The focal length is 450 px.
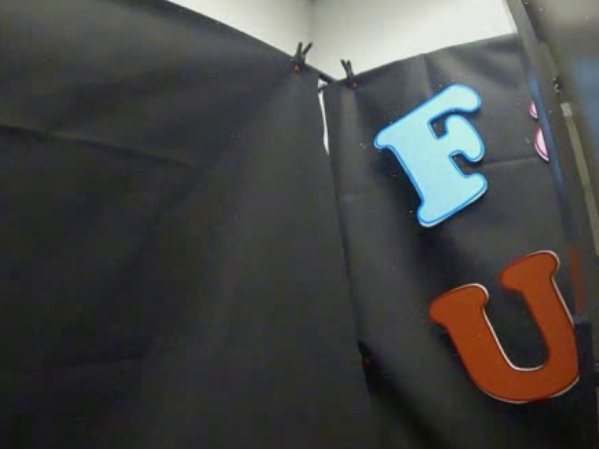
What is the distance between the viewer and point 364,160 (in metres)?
1.079

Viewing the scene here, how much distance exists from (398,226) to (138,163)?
1.980 ft

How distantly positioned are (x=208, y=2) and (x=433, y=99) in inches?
33.96

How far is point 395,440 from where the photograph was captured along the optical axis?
0.920 m

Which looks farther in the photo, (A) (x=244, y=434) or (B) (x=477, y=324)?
(B) (x=477, y=324)

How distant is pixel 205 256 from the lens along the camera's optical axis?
752 mm

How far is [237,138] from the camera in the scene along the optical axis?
33.78 inches

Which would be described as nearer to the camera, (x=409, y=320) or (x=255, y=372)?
(x=255, y=372)

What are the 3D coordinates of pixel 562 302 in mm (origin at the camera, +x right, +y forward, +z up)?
(510, 750, -167)

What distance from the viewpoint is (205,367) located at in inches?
27.17

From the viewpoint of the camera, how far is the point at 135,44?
0.679 meters

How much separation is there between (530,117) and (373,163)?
39.5 cm

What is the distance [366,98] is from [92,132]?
73.2 cm

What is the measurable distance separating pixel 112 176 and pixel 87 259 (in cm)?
14.3

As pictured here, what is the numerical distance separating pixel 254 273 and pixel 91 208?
0.340 meters

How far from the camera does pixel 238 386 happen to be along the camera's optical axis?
0.723 m

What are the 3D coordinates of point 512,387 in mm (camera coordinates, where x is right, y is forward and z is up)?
(434, 792, -386)

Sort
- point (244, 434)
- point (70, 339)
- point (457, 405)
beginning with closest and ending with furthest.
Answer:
point (70, 339)
point (244, 434)
point (457, 405)

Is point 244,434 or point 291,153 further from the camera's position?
point 291,153

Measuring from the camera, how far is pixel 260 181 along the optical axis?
0.894 metres

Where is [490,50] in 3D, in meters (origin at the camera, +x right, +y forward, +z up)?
(0.440, 0.964, 0.512)

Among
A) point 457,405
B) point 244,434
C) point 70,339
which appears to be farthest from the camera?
point 457,405

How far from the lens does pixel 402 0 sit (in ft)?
4.920
